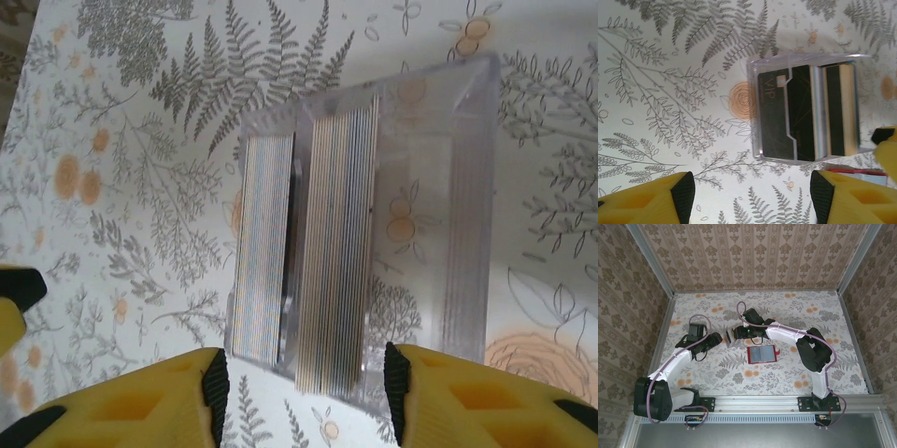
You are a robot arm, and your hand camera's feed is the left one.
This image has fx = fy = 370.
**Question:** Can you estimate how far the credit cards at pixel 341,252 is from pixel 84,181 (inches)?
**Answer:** Best guess: 10.9 inches.

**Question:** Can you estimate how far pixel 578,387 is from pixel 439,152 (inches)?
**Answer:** Best guess: 4.0 inches.

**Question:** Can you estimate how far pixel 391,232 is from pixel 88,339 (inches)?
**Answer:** Best guess: 9.9 inches.

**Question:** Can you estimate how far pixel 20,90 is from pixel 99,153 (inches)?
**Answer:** Best guess: 6.9 inches.

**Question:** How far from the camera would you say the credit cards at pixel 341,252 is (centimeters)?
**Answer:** 10.7 centimeters, roughly.

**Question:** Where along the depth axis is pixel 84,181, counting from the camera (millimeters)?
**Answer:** I'd estimate 302 millimeters.

